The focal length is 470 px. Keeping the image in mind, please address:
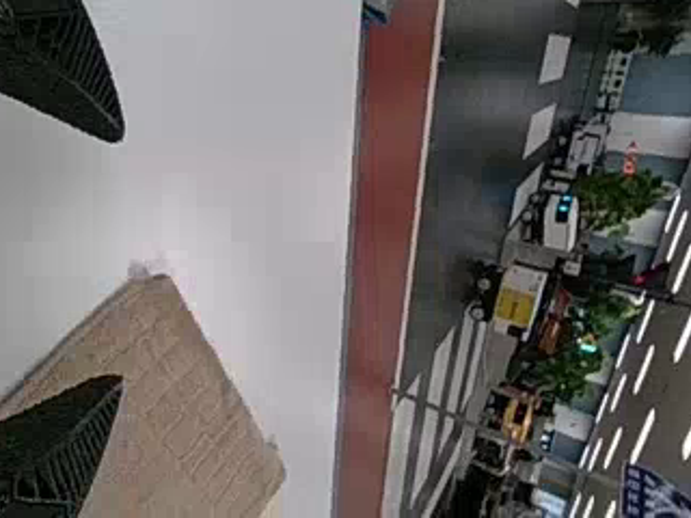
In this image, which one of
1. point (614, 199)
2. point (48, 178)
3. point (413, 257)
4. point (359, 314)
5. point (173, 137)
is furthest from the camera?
point (614, 199)

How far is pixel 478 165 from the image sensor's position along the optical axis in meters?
4.247

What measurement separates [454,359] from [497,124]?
8.419 feet

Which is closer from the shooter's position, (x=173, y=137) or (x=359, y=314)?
(x=173, y=137)

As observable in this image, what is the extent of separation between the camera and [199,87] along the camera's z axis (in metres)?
0.279

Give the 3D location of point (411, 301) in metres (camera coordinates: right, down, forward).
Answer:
(0.479, 0.312, 3.518)

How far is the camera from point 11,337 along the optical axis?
21.4 cm

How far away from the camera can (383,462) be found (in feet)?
13.343

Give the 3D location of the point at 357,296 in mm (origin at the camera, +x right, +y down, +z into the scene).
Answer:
(62, 215, 2681)

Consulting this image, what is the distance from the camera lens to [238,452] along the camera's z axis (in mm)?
416

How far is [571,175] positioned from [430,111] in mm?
6800

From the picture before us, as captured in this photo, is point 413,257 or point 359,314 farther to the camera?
point 413,257

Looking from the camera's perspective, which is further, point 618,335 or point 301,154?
point 618,335

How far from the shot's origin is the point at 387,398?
11.958ft

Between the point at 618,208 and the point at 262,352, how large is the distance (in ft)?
30.560

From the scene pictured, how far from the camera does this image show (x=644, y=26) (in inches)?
457.39

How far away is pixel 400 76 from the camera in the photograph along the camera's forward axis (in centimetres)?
245.0

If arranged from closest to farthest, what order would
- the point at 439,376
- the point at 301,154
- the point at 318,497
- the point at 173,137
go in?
the point at 173,137
the point at 301,154
the point at 318,497
the point at 439,376

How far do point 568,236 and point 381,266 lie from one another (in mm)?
4921

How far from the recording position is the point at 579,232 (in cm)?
833.9

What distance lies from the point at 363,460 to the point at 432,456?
8.242 ft

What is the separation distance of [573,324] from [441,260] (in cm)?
874.0

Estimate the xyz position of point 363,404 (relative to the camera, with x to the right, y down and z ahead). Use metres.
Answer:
(0.120, 1.002, 3.234)
